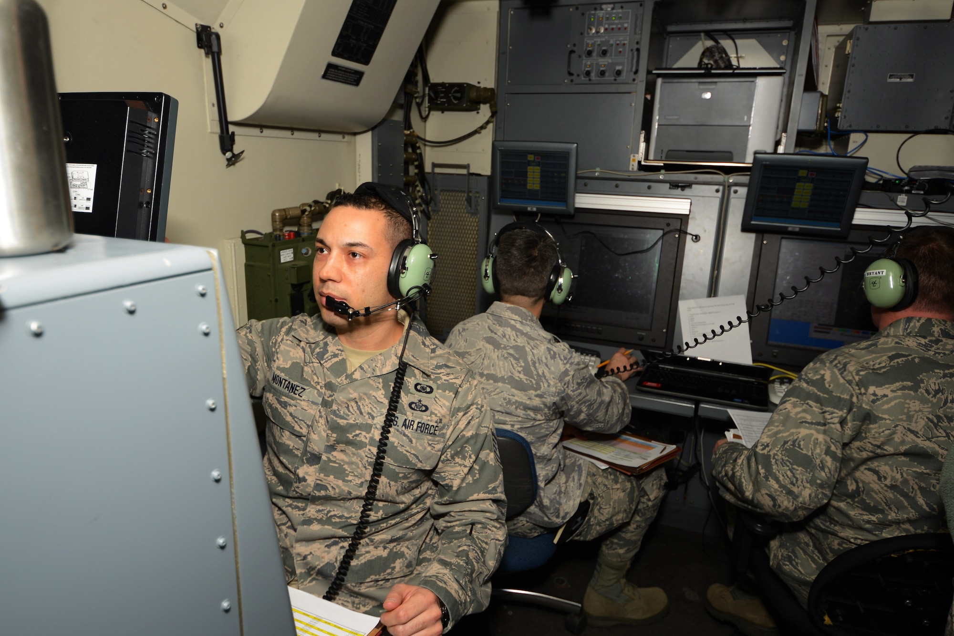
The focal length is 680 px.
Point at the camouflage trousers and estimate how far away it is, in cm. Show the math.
Location: (611, 512)
Edges: (514, 535), (665, 493)
Size in pixels = sqrt((665 - 514)^2 + (535 - 493)^2) = 157 px
Physical size: about 46.0 cm
Distance = focal length * physical size / size in pixels = 680 * 46.0 / 157 = 199.2 cm
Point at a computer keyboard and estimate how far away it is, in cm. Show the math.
Location: (708, 381)
Edges: (642, 373), (766, 388)
Size in pixels = sqrt((766 - 642)^2 + (388 - 373)^2) = 125 px
Physical size: about 38.7 cm
Distance = focal length * physical size / size in pixels = 680 * 38.7 / 125 = 210.5 cm
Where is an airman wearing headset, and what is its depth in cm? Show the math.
Location: (546, 406)
Edges: (495, 237), (632, 620)
Size in pixels = sqrt((632 - 495)^2 + (620 - 237)^2) = 407 px
Physical size: about 112.8 cm
Distance = focal length * physical size / size in pixels = 680 * 112.8 / 407 = 188.5 cm
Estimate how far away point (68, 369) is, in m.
0.71
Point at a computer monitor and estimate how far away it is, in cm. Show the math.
Location: (618, 277)
Edges: (606, 342), (631, 212)
Size in pixels = sqrt((631 - 606)^2 + (342 - 212)^2) = 132 px
Physical size: about 45.8 cm
Distance = focal length * physical size / size in pixels = 680 * 45.8 / 132 = 235.9 cm
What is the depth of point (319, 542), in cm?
132.8
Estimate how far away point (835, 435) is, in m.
1.50
